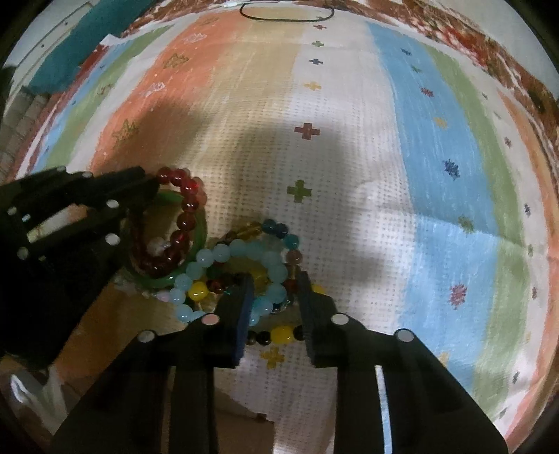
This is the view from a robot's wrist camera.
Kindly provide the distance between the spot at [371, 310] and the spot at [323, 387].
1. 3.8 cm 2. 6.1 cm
2
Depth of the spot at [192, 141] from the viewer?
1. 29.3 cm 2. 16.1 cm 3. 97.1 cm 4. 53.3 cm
2
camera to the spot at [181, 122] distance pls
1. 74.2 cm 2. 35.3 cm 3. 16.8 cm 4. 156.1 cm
3
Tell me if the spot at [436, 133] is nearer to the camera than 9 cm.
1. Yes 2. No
2
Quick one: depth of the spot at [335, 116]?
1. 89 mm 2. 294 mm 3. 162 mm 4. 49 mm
3
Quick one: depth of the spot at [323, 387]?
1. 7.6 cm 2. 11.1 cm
2
